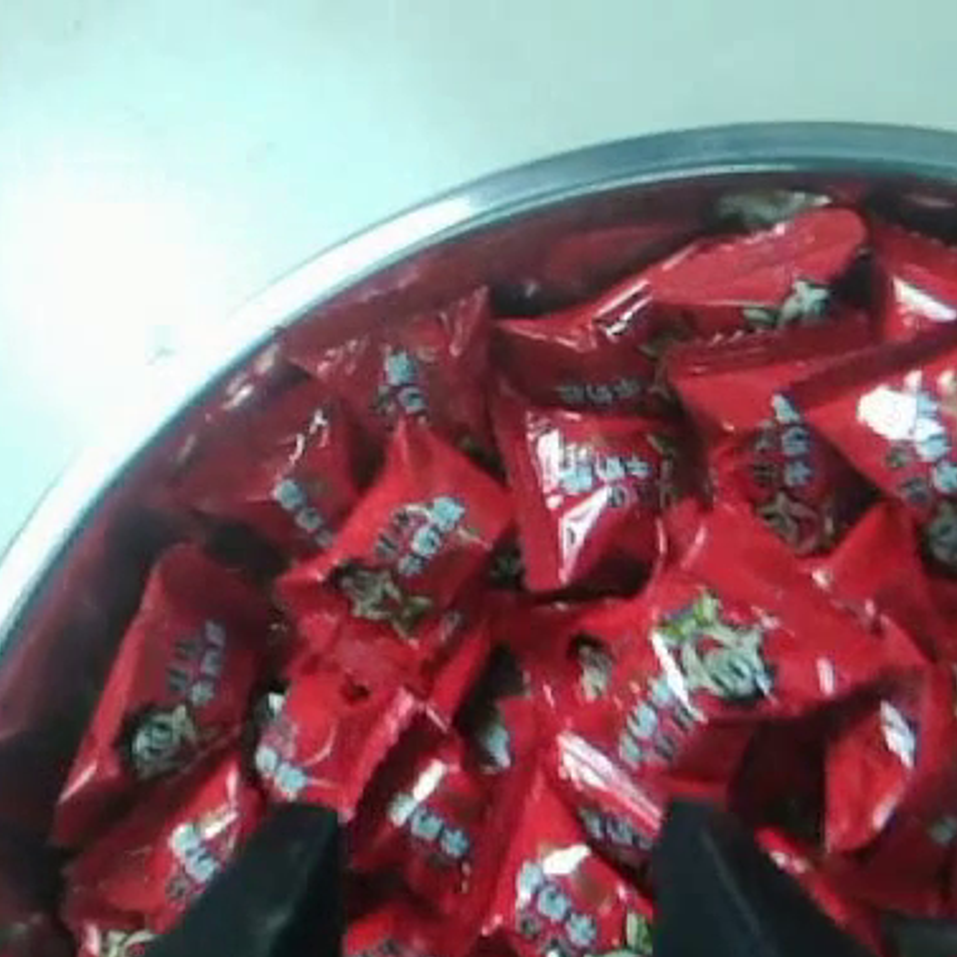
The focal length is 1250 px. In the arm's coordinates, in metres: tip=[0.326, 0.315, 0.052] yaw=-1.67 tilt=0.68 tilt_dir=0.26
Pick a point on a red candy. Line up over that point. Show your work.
Red candy: at (574, 927)
Where the gripper would land: (591, 895)
Offset right in the picture ≈ -0.003 m
Offset up in the picture ≈ -0.004 m
Picture right, in the arm's axes = (cos(yaw), sin(yaw)) = (cos(-1.67), sin(-1.67)) = (-0.099, -0.995)
Picture up, in the arm's axes = (-sin(yaw), cos(yaw)) = (0.995, -0.099)
Move = offset right × picture right + offset up × picture up = -0.003 × (-0.099, -0.995) + (-0.004) × (0.995, -0.099) = (-0.004, 0.003) m
New position = tip + move = (0.326, 0.315) + (-0.004, 0.003) = (0.322, 0.318) m
Length of the move = √((-0.004)² + 0.003²) = 0.005 m
Lined up already (within 0.02 m)? 0.005 < 0.02, so yes
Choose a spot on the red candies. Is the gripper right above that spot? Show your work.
Red candies: at (714, 648)
Where the gripper would land: (591, 895)
Offset right in the picture ≈ 0.017 m
Offset up in the picture ≈ 0.031 m
Picture right, in the arm's axes = (cos(yaw), sin(yaw)) = (cos(-1.67), sin(-1.67)) = (-0.099, -0.995)
Picture up, in the arm's axes = (-sin(yaw), cos(yaw)) = (0.995, -0.099)
Move = offset right × picture right + offset up × picture up = 0.017 × (-0.099, -0.995) + 0.031 × (0.995, -0.099) = (0.029, -0.020) m
New position = tip + move = (0.326, 0.315) + (0.029, -0.020) = (0.355, 0.295) m
Length of the move = √(0.029² + (-0.020)²) = 0.035 m
Lined up (within 0.02 m)? 0.035 ≥ 0.02, so no
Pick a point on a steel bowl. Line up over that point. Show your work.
Steel bowl: at (6, 597)
Where the gripper would land: (591, 895)
Offset right in the picture ≈ -0.085 m
Offset up in the picture ≈ 0.041 m
Picture right, in the arm's axes = (cos(yaw), sin(yaw)) = (cos(-1.67), sin(-1.67)) = (-0.099, -0.995)
Picture up, in the arm's axes = (-sin(yaw), cos(yaw)) = (0.995, -0.099)
Move = offset right × picture right + offset up × picture up = -0.085 × (-0.099, -0.995) + 0.041 × (0.995, -0.099) = (0.049, 0.081) m
New position = tip + move = (0.326, 0.315) + (0.049, 0.081) = (0.375, 0.396) m
Length of the move = √(0.049² + 0.081²) = 0.095 m
Lined up already (within 0.02 m)? 0.095 ≥ 0.02, so no
